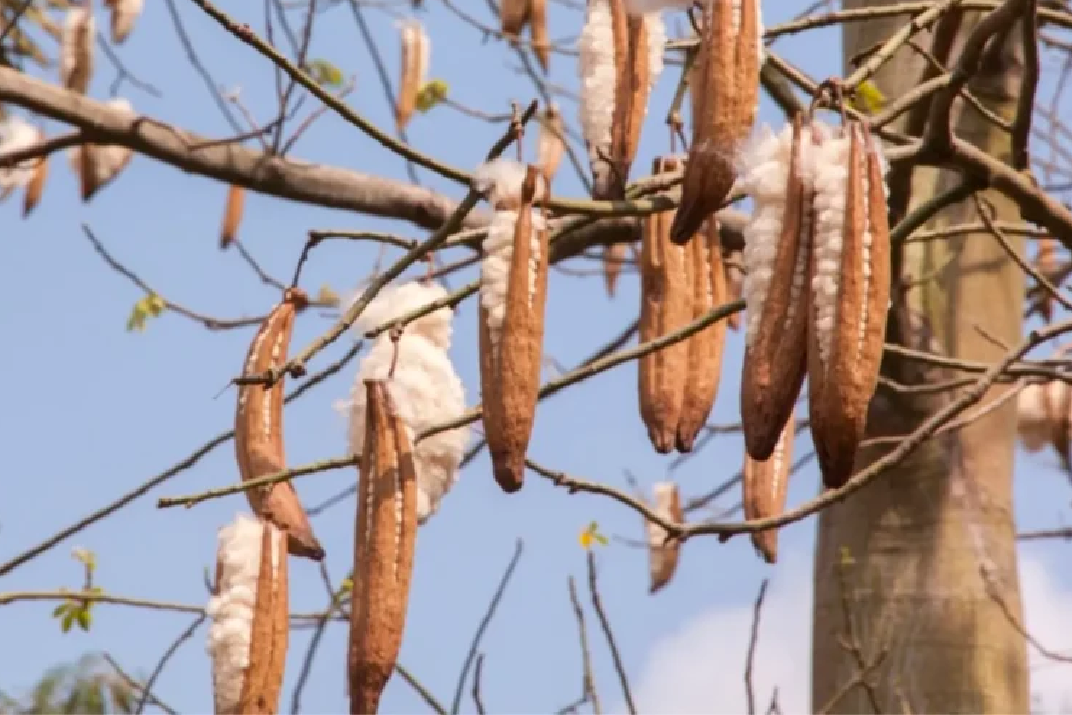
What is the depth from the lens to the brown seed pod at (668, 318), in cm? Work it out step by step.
Edges: (670, 155), (664, 454)
Actual size across the line of sight ~ 14.6 cm
Size in pixels = sqrt((670 - 664)**2 + (454 - 155)**2) = 299 px
Focal length ~ 13590 px
Depth = focal length * actual size / size in pixels = 13590 * 14.6 / 299 = 663.6 cm
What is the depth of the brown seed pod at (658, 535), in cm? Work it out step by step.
Edges: (663, 481), (663, 589)
Actual size across the line of sight ~ 8.2 cm
Size in pixels = 589 - 481 = 108 px
Depth = focal length * actual size / size in pixels = 13590 * 8.2 / 108 = 1031.8 cm
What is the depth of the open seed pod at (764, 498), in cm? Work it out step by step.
Edges: (791, 415), (770, 563)
Actual size across the line of sight ~ 7.5 cm
Size in pixels = sqrt((791 - 770)**2 + (563 - 415)**2) = 149 px
Depth = focal length * actual size / size in pixels = 13590 * 7.5 / 149 = 684.1 cm
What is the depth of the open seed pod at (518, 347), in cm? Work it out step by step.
Edges: (511, 160), (511, 493)
Actual size across the line of sight ~ 15.7 cm
Size in pixels = 493 - 160 = 333 px
Depth = focal length * actual size / size in pixels = 13590 * 15.7 / 333 = 640.7 cm
